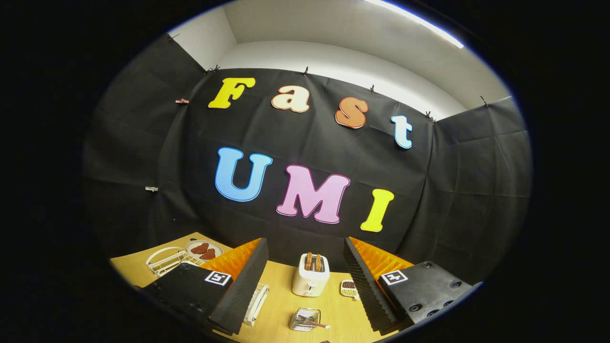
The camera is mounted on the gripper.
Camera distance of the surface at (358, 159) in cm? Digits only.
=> 86
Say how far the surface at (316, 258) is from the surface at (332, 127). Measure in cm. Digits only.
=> 79
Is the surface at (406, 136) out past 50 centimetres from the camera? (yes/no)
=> Yes
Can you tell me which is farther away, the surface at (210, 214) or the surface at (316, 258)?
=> surface at (210, 214)
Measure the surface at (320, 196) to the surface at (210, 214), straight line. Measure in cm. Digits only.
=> 67
